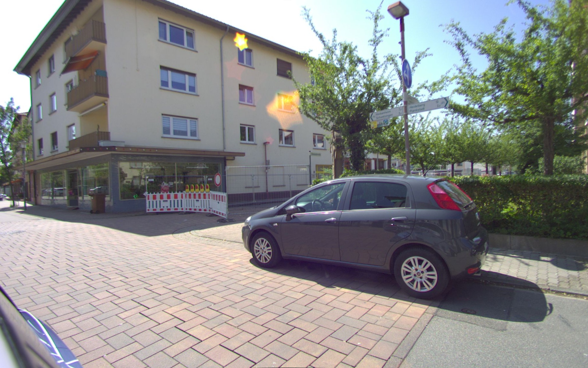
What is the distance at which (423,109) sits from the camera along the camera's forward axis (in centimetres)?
623

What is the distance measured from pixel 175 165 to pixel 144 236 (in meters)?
12.4

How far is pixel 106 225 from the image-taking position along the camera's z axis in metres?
11.0

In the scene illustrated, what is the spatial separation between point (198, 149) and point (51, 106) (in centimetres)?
1355

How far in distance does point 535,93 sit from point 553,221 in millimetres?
2144

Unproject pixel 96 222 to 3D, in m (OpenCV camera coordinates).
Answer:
(-7.79, 1.56, 12.33)

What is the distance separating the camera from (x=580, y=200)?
5.07 metres

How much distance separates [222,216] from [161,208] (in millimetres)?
7640

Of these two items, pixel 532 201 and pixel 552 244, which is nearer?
pixel 552 244

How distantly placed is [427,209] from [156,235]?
25.3 feet

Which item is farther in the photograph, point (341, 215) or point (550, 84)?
point (550, 84)

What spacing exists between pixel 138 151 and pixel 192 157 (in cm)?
405

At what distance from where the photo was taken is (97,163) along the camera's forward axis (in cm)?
1755

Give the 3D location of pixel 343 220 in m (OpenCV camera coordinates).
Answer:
(0.74, 0.49, 4.18)

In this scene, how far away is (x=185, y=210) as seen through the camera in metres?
15.1

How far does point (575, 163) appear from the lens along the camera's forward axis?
86.3 feet

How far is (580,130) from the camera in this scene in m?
31.7

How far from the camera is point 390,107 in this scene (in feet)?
21.9

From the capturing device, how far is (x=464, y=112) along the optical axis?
6.57 m

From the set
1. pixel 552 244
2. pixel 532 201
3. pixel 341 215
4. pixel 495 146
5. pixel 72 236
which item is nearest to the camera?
pixel 341 215

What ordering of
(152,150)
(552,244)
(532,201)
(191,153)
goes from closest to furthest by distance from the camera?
(552,244), (532,201), (152,150), (191,153)

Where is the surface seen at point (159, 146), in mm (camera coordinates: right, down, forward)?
(-7739, -2090, 18221)

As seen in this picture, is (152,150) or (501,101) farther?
(152,150)
